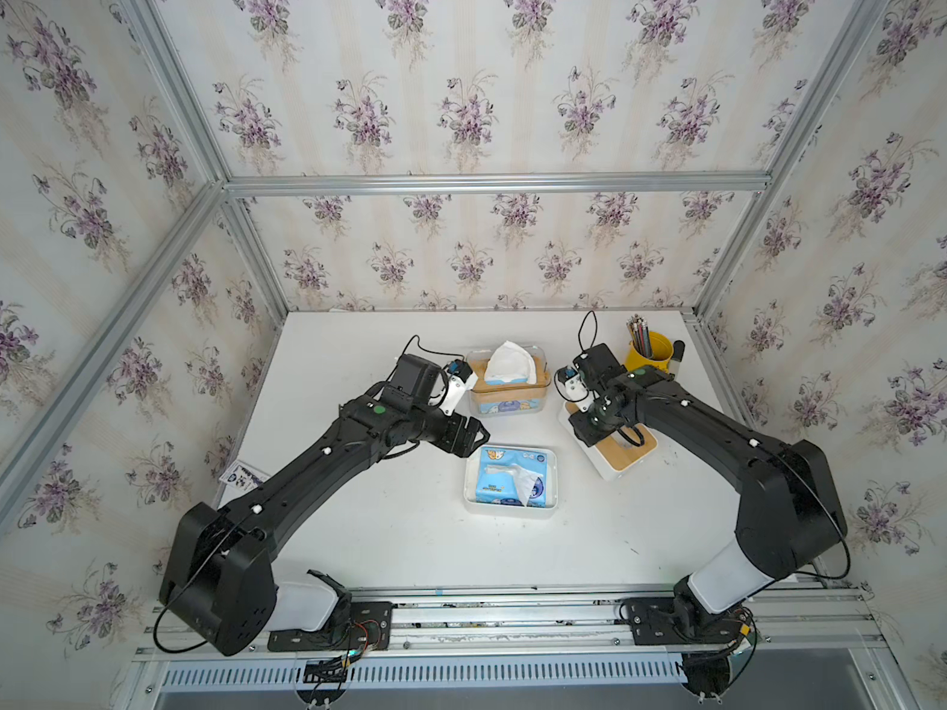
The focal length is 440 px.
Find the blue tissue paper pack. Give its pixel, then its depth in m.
(510, 362), 0.984 m
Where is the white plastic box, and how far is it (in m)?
(500, 476), 0.849 m
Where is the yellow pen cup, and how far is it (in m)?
(661, 350), 1.018 m
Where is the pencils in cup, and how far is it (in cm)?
(638, 328), 96.9 cm
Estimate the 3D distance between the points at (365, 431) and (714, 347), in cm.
104.1
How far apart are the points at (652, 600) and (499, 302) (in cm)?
79.3
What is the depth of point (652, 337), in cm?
102.2
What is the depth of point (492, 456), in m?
0.879
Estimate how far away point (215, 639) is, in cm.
40.8
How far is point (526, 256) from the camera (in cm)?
115.8
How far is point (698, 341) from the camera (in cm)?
119.4
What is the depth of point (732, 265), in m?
1.129
